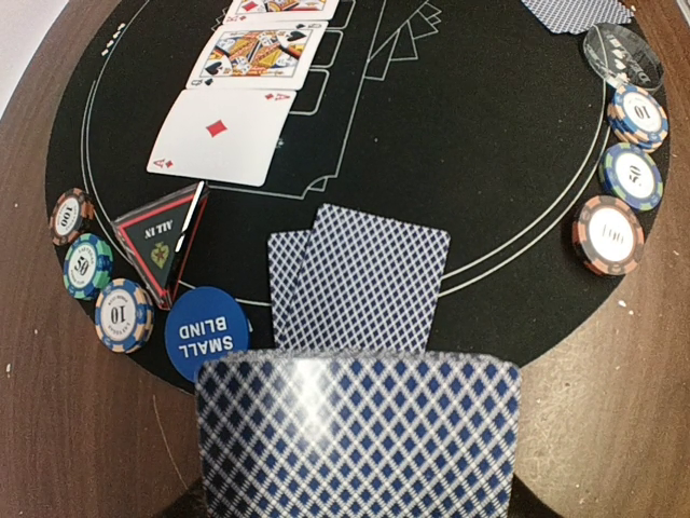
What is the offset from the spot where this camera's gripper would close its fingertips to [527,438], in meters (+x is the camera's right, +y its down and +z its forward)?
(0.079, 0.025, 0.049)

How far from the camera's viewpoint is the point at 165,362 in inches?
6.65

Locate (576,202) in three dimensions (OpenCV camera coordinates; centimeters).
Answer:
(11.2, -3.4, 15.7)

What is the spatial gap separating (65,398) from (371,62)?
0.945 feet

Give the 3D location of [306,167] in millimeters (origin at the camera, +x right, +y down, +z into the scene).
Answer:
(-24, -52, 179)

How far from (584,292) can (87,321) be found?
28.0 centimetres

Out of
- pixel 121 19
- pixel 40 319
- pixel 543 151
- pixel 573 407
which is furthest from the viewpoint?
pixel 121 19

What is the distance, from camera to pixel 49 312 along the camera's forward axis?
0.626ft

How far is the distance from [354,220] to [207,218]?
79mm

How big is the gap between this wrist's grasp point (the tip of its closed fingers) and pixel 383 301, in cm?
7.7

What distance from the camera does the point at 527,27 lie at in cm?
18.1

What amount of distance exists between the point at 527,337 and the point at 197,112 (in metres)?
0.222

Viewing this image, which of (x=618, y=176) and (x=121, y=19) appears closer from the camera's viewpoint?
(x=618, y=176)

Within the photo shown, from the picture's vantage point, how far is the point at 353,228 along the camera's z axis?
16.6 centimetres

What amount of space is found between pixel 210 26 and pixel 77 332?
235mm

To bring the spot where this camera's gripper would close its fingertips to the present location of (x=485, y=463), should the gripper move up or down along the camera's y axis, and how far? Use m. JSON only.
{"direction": "up", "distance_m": 0.019}

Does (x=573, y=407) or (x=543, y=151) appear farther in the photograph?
(x=543, y=151)

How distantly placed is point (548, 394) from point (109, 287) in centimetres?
23.3

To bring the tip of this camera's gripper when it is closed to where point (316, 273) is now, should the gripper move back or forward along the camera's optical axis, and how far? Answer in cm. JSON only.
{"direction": "forward", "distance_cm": 7.0}

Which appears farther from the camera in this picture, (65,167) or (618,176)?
(65,167)

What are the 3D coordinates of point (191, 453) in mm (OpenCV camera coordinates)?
(-86, 96, 161)

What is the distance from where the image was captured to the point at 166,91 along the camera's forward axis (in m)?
0.206

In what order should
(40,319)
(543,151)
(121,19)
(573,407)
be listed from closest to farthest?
1. (573,407)
2. (543,151)
3. (40,319)
4. (121,19)

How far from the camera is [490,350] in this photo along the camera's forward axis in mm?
151

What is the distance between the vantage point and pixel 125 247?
17.6 cm

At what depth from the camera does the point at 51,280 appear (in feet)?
0.641

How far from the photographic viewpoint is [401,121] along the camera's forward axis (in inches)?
6.98
